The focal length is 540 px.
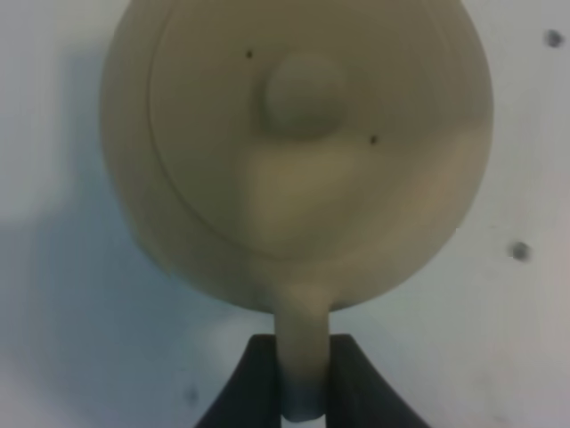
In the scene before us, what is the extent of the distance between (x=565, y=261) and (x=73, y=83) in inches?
9.86

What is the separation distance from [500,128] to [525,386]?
117mm

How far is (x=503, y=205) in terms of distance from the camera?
0.244m

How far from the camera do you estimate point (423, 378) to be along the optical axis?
0.855ft

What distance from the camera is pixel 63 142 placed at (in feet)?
0.918

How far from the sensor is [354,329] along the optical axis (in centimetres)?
26.7

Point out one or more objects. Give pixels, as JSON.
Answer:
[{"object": "teapot", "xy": [298, 152]}]

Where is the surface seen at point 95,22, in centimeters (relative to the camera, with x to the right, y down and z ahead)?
(-9.6, -9.7, 27.9)

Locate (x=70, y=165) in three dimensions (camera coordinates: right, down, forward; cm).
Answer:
(-11.0, -2.4, 28.1)

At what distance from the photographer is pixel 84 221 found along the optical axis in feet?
0.930

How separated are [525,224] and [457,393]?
3.36 inches

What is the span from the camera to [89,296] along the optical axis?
0.940ft

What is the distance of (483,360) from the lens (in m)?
0.253

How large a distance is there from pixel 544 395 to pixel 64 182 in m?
0.255

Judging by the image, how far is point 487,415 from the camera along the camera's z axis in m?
0.255
